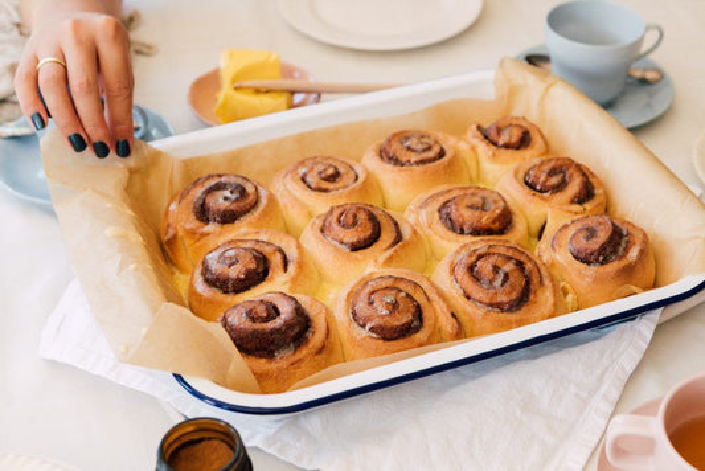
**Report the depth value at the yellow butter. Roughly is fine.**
96 centimetres

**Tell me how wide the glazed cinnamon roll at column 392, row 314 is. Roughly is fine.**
8 centimetres

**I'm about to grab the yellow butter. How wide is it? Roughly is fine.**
6 centimetres

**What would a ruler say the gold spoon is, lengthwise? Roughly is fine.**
12 centimetres

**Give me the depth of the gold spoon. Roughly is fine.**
101 centimetres

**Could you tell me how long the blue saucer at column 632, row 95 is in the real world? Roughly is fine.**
14 centimetres

